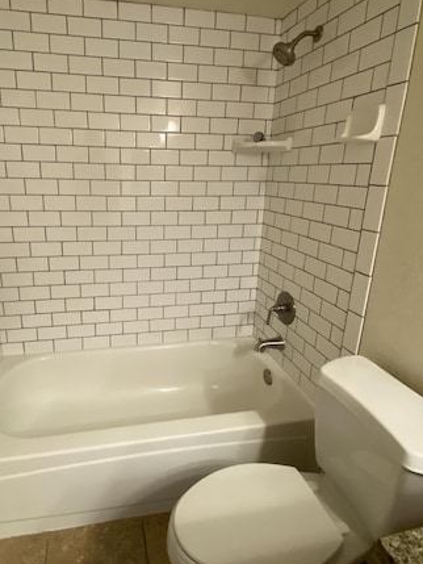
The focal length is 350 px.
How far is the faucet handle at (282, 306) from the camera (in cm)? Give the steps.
Endpoints: (285, 291), (285, 325)
Actual span ~ 16.9 cm
Span in pixels = 325 - 291 = 34 px
Depth = focal length * actual span / span in pixels = 350 * 16.9 / 34 = 174.0 cm
